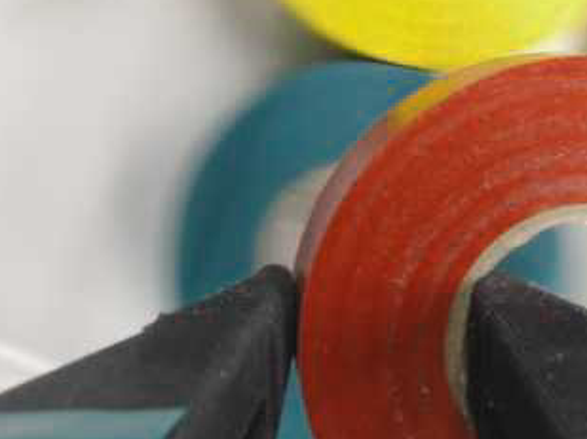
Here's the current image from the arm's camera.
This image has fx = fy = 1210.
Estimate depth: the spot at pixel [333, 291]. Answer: about 14.3 cm
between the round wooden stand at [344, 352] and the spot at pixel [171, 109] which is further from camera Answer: not in frame
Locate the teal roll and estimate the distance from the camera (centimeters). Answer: [249, 194], 21.0 cm
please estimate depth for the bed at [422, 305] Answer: no bed in view
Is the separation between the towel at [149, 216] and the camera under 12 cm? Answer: not found
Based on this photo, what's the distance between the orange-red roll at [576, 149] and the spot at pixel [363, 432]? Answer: about 4.2 cm
